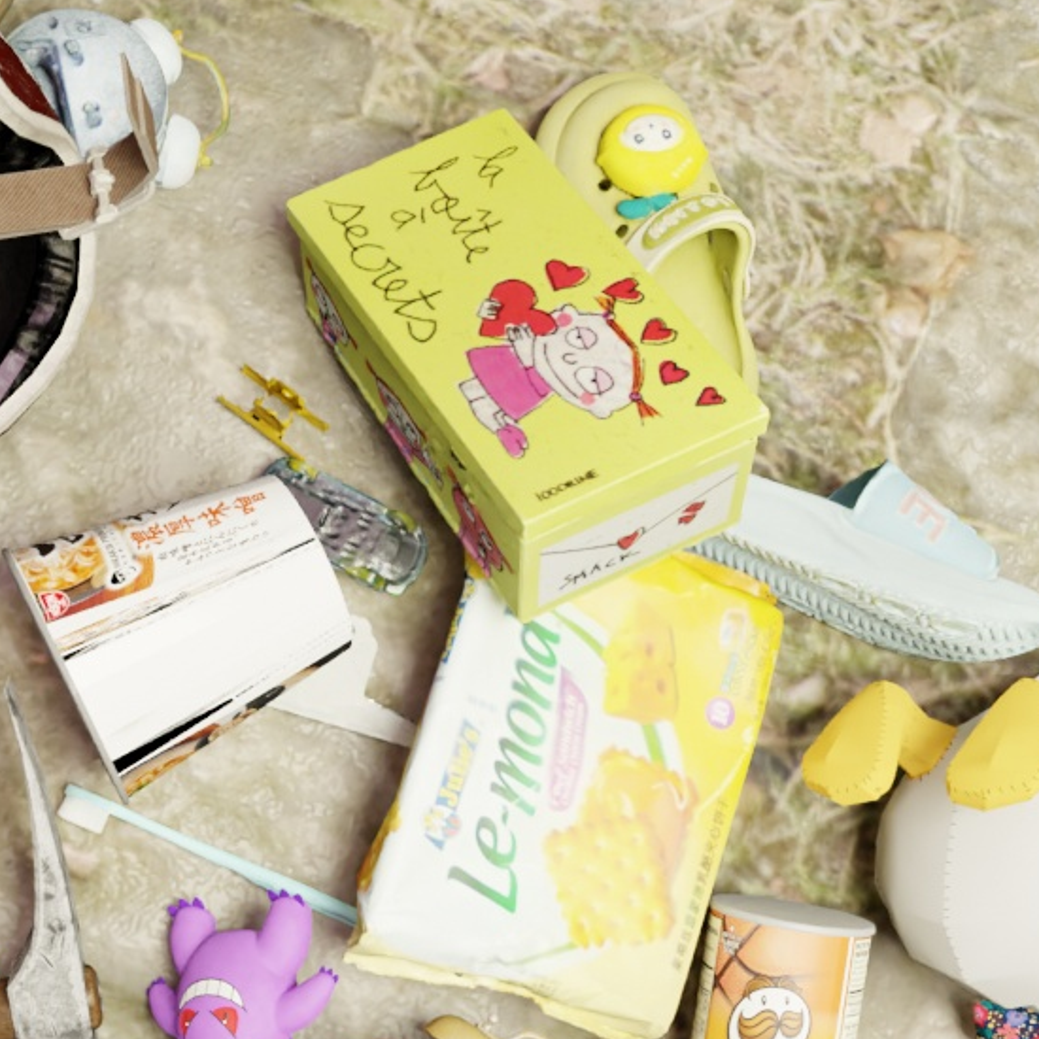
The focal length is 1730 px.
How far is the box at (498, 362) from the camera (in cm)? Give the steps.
Edge pixels: (397, 152), (662, 556)
Actual size across the line of sight ≈ 21.6 cm
Size in pixels = √((662 - 397)² + (556 - 152)²) = 483 px
Depth = focal length × actual size / size in pixels = 1730 × 21.6 / 483 = 77.4 cm
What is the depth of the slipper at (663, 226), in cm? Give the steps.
Edge pixels: (538, 124), (759, 381)
Actual size across the line of sight ≈ 16.5 cm
Size in pixels = √((759 - 538)² + (381 - 124)²) = 339 px
Depth = focal length × actual size / size in pixels = 1730 × 16.5 / 339 = 84.2 cm
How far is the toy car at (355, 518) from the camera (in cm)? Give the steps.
Edge pixels: (264, 471), (426, 559)
Actual size across the line of sight ≈ 8.8 cm
Size in pixels = √((426 - 264)² + (559 - 471)²) = 184 px
Depth = focal length × actual size / size in pixels = 1730 × 8.8 / 184 = 82.7 cm
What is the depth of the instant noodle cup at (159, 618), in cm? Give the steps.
Edge pixels: (59, 676), (323, 547)
Actual size across the line of sight ≈ 13.0 cm
Size in pixels = √((323 - 59)² + (676 - 547)²) = 294 px
Depth = focal length × actual size / size in pixels = 1730 × 13.0 / 294 = 76.5 cm
